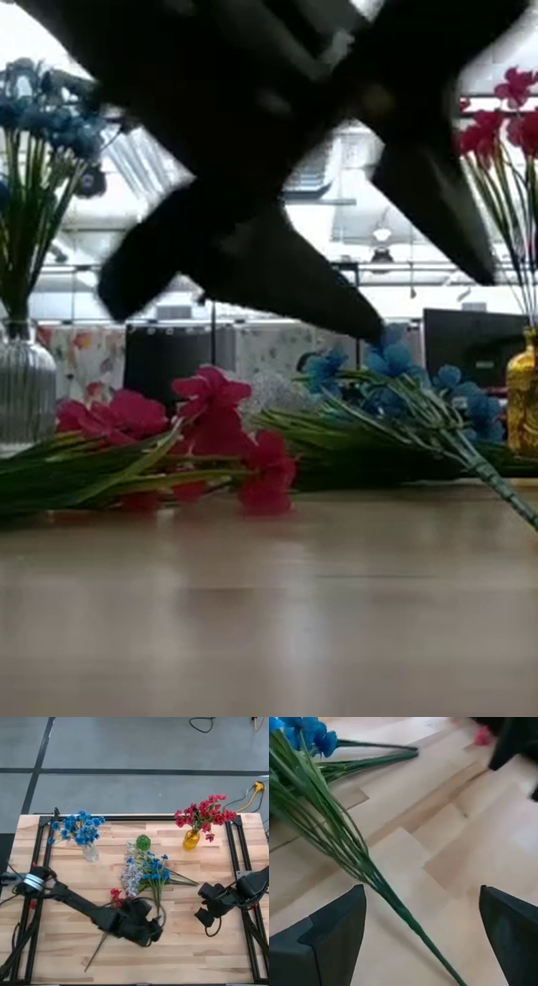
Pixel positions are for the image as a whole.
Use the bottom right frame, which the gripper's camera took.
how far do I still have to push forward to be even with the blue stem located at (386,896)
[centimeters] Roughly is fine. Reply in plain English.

The remaining forward travel before the fingers are even with the blue stem located at (386,896) is 5 cm.

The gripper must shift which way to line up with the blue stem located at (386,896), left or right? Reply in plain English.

To grasp the blue stem located at (386,896), the jaws have to slide left.

